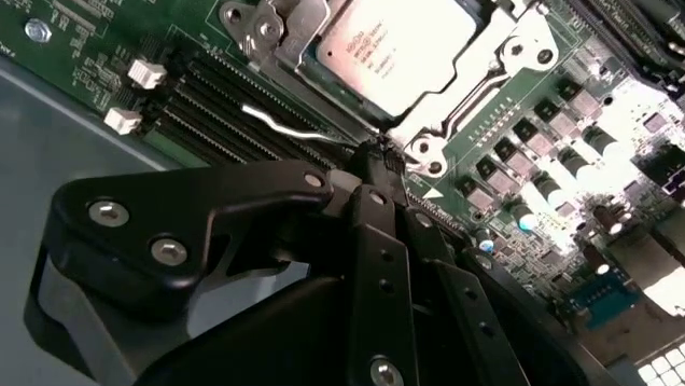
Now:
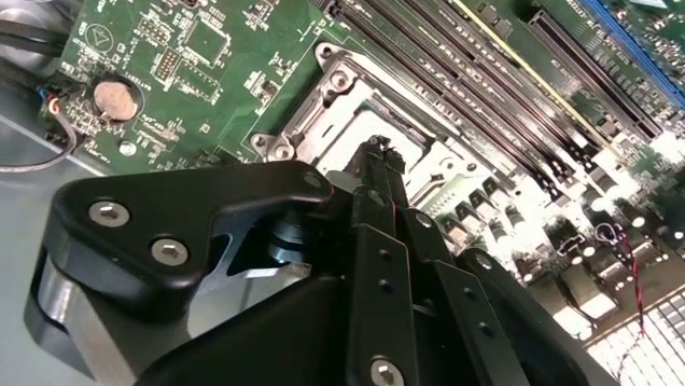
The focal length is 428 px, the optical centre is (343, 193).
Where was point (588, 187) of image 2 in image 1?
out of view
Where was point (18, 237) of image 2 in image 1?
out of view
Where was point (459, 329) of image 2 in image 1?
on the gripper
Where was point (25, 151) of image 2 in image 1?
out of view
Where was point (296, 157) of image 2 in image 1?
[287, 36]
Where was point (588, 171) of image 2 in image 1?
out of view
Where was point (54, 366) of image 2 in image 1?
out of view
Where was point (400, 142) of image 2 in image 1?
[443, 9]
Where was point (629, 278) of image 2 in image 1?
out of view
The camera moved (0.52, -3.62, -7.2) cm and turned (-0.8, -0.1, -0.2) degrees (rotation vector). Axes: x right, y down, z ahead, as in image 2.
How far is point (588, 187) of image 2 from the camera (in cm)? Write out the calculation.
Match in image 1: out of view, so can't triangulate
Estimated depth ~ 22.7 cm
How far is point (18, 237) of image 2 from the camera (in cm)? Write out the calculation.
Match in image 1: out of view, so can't triangulate
Estimated depth ~ 17.1 cm
